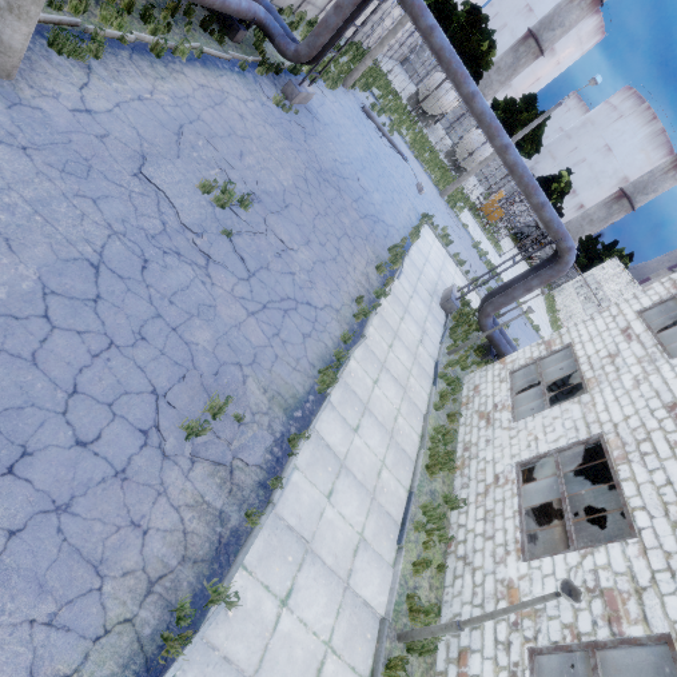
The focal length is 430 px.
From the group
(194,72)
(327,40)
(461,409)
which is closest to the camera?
(194,72)

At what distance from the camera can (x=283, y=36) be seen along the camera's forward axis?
15.8 meters

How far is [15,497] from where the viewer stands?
14.4 ft

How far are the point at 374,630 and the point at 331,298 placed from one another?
762cm

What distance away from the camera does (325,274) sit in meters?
12.0

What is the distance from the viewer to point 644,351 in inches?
427

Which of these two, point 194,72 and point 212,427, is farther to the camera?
point 194,72

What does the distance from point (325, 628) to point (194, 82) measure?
42.9 feet

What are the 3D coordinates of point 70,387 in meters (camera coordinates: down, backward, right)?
(0.64, -5.38, -3.39)

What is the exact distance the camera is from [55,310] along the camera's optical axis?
18.9ft

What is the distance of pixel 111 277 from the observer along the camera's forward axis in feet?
22.0

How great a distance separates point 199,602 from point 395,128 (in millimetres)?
30628

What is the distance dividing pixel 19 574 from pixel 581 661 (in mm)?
12867

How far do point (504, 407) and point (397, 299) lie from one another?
5.05 m

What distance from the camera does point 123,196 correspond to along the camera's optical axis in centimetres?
775

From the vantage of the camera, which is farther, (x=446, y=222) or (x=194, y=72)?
(x=446, y=222)

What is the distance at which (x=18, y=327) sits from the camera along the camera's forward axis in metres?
5.29

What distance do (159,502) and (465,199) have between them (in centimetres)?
3670

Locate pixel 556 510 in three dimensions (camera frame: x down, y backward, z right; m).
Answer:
(6.42, -15.52, 8.08)

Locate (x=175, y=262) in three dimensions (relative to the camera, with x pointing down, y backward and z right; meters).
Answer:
(-1.37, -7.89, -2.97)

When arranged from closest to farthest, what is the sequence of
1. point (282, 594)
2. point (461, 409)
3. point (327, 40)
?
point (282, 594) < point (461, 409) < point (327, 40)

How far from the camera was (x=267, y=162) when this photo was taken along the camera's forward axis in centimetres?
1276

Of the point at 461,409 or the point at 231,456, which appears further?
the point at 461,409
